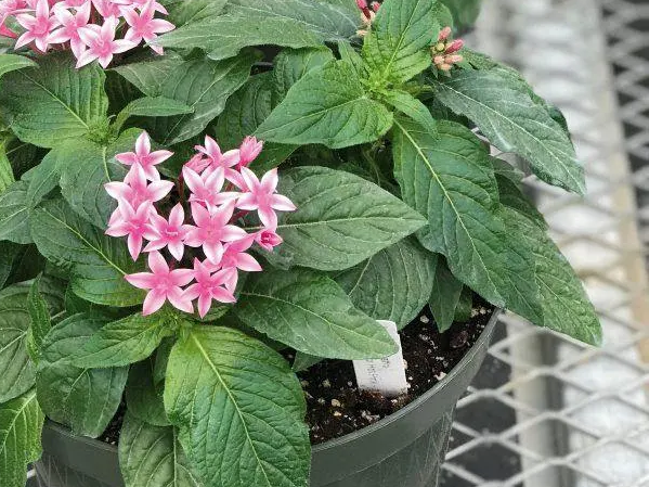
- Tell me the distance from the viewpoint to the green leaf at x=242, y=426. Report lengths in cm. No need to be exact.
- 82 cm
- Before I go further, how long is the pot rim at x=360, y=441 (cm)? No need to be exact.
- 16 cm
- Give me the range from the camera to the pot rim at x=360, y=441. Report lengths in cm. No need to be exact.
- 84 cm
